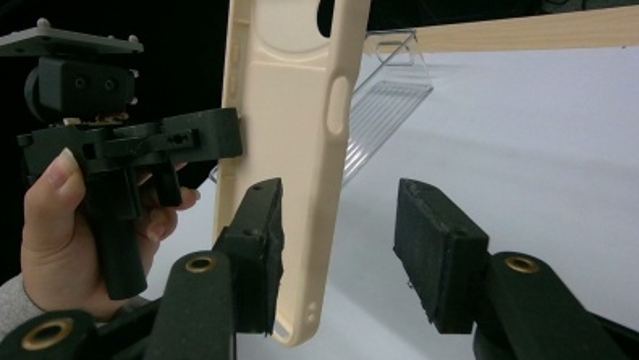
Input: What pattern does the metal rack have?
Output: Parallel wire bars.
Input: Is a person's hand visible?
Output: Yes, at the left.
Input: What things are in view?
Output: A cream phone case, a wire rack, a hand holding a black gripper device, and black gripper jaws.
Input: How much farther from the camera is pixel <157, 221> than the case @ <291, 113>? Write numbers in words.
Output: Eight centimetres.
